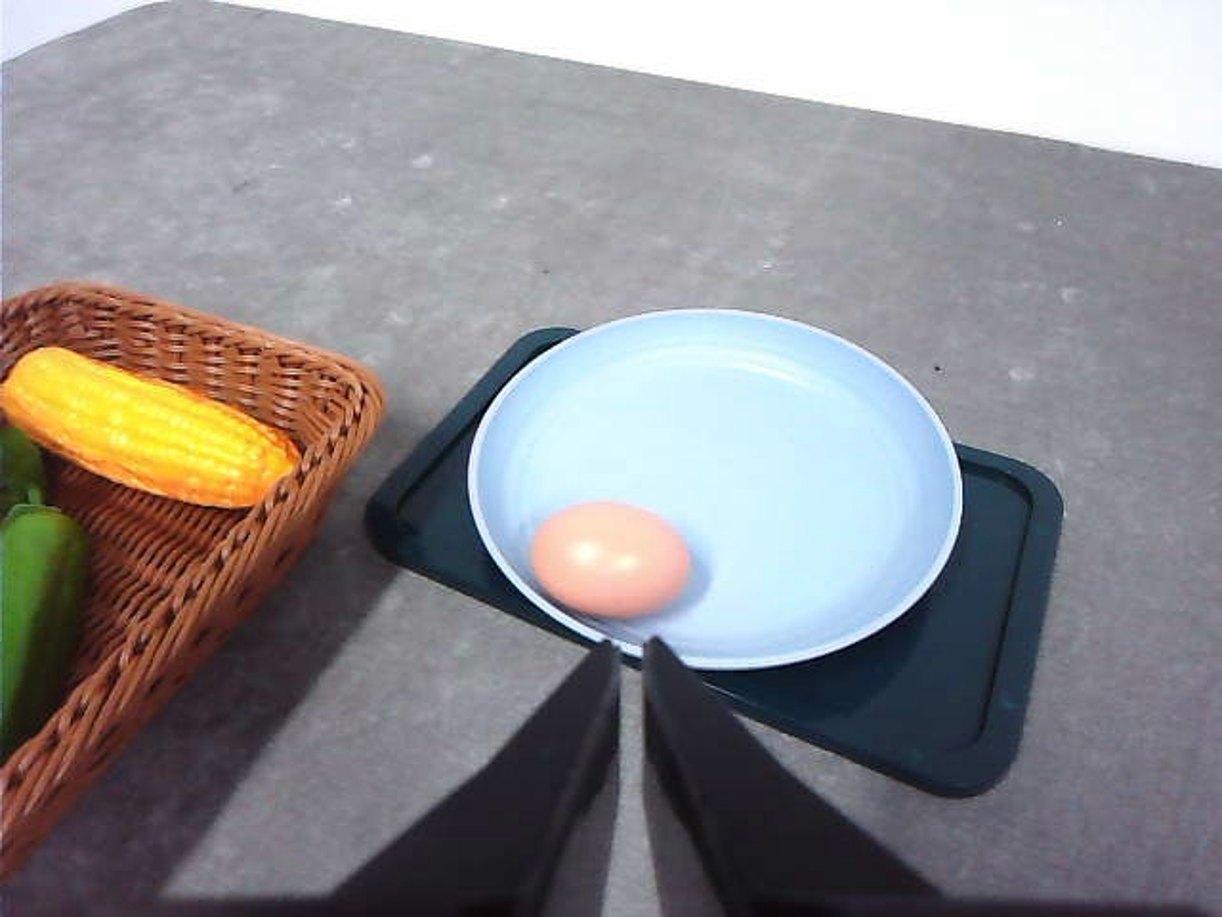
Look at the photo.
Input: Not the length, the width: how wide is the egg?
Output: 41 millimeters
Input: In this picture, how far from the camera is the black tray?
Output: 322 millimeters
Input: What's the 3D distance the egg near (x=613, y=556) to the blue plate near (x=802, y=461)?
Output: 117 millimeters
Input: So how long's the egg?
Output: 58 millimeters
